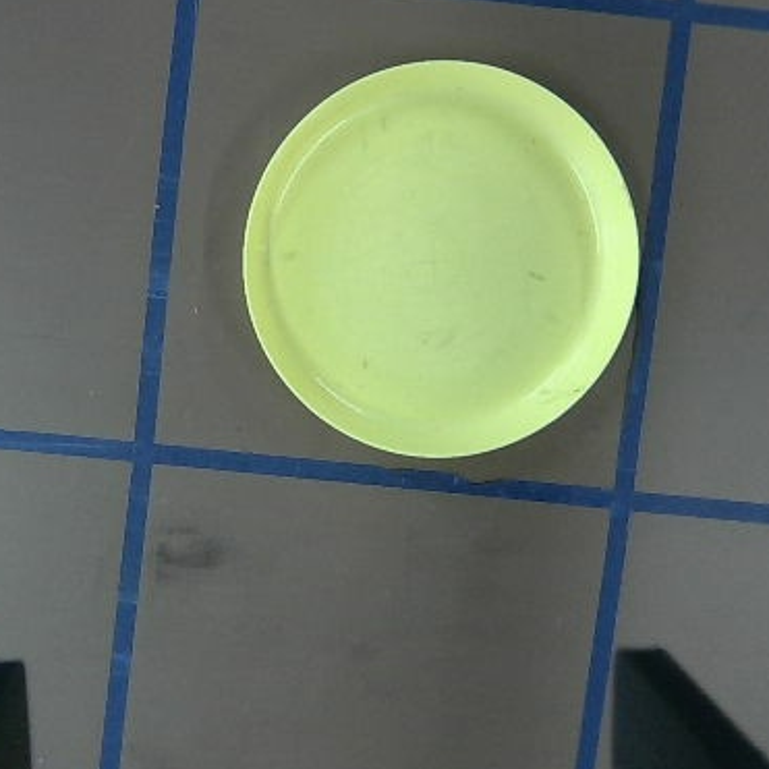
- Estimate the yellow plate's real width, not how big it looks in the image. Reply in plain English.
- That'd be about 185 millimeters.
